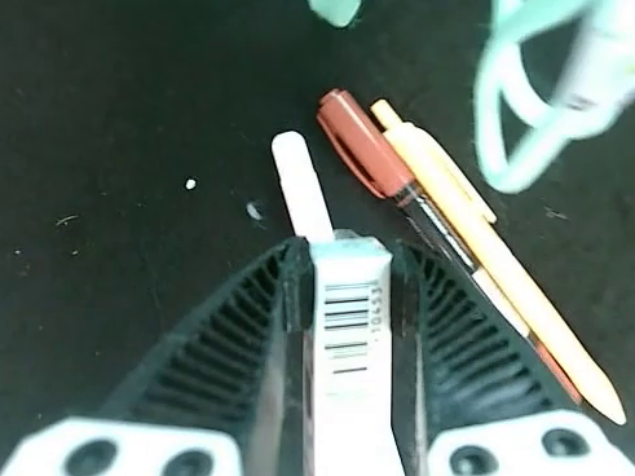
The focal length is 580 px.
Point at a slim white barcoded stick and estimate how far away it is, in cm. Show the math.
Location: (304, 189)
Edges: (282, 193), (319, 182)
Apparent span = sqrt((319 - 282)^2 + (193 - 182)^2) = 39 px
True span ≈ 1.4 cm
Distance = focal length * true span / apparent span = 580 * 1.4 / 39 = 20.8 cm
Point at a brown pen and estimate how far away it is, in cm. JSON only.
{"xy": [364, 142], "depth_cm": 21.2}
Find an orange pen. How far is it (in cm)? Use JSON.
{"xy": [506, 265], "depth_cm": 21.5}
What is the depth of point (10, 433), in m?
0.21
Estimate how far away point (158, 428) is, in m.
0.08
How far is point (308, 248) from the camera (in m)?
0.13
